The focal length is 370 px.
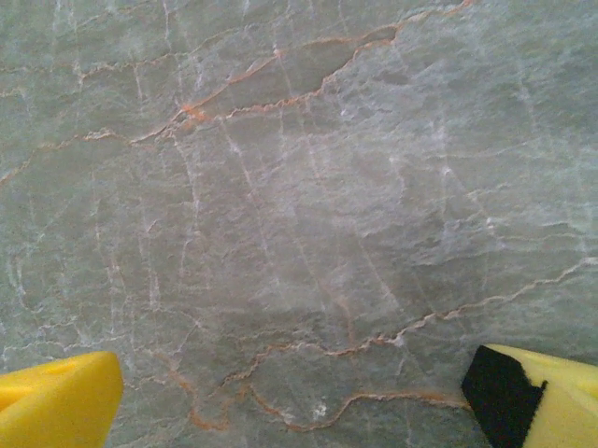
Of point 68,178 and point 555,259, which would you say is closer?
point 555,259

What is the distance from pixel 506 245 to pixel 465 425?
0.153ft

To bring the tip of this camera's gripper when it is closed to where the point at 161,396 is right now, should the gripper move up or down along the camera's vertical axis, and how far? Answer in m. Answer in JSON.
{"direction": "down", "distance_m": 0.023}

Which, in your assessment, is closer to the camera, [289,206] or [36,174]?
[289,206]

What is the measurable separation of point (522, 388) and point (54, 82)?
190 mm

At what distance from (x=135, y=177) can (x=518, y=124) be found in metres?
0.122

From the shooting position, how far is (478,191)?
0.095 meters

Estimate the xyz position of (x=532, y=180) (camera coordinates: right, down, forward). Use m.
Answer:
(0.060, -0.011, 0.091)

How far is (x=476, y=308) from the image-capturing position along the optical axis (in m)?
0.093

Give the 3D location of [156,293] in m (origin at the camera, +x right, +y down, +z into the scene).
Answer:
(-0.047, 0.024, 0.126)

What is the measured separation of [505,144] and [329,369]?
7.7 centimetres

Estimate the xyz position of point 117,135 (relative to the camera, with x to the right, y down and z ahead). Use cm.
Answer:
(-6.7, -3.4, 13.8)

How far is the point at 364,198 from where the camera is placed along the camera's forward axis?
0.105 m

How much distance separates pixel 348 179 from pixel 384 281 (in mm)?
31

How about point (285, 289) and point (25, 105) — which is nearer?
point (285, 289)

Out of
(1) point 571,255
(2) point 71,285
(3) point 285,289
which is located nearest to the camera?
(1) point 571,255

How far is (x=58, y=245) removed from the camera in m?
0.143

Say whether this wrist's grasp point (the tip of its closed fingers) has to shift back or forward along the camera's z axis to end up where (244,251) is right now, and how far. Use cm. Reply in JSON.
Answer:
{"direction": "forward", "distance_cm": 2.3}

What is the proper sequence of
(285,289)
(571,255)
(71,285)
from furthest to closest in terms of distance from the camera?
1. (71,285)
2. (285,289)
3. (571,255)

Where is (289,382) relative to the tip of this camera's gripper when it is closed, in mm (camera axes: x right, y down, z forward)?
(-3, 12, 14)

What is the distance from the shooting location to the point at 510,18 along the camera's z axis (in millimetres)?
96

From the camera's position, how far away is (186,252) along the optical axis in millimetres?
123

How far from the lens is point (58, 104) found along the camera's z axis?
15.0 centimetres

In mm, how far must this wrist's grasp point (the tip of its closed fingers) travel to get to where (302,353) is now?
14

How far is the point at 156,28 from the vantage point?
0.444 ft

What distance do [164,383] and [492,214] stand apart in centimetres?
11.3

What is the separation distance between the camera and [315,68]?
0.371 ft
